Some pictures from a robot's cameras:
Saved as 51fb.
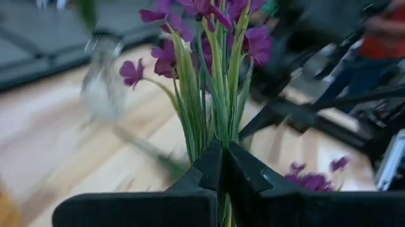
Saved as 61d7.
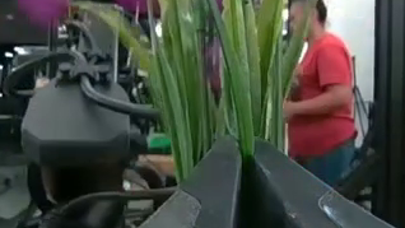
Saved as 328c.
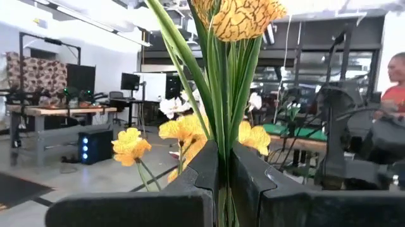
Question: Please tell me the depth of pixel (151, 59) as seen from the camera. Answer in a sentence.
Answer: I'd say 5051 mm.

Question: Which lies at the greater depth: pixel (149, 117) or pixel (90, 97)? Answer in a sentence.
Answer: I think pixel (149, 117).

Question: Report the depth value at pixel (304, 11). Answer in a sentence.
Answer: It's about 3524 mm away.

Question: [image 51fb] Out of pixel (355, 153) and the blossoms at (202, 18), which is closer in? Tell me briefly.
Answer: the blossoms at (202, 18)

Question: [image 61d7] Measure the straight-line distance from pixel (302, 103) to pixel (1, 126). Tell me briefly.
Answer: Around 3343 mm, point to point.

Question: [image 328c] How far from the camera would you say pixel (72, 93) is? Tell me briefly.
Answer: About 3364 mm.

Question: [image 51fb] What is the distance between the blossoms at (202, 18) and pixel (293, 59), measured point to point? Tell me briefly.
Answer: Somewhere around 182 mm.

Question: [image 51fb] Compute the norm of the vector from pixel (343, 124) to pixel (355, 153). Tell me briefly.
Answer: approx 109 mm

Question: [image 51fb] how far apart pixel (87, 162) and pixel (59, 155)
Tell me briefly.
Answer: Around 43 mm, point to point.

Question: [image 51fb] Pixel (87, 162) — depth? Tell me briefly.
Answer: About 309 mm from the camera.

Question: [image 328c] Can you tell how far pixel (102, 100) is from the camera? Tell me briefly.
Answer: Roughly 4072 mm from the viewpoint.

